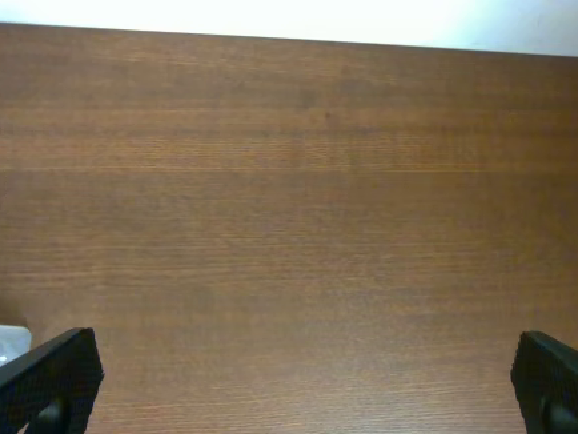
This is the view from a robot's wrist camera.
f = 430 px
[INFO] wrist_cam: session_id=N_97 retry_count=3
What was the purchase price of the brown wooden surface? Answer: The photo cannot show that.
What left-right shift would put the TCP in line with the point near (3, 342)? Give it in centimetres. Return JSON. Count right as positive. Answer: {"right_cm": -21.1}
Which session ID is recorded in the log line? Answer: The recorded session ID is N_97.
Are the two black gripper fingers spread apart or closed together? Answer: Spread apart.
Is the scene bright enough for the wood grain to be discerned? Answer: Yes, it is.
